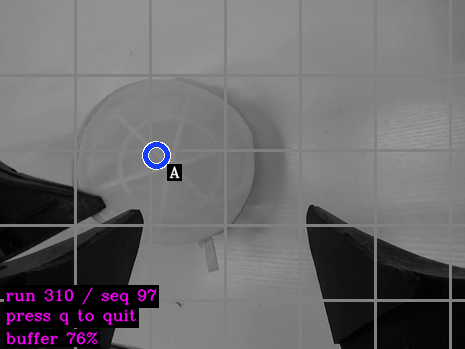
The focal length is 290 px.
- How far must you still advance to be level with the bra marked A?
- 3.9 in.
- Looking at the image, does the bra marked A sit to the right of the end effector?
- Nope.
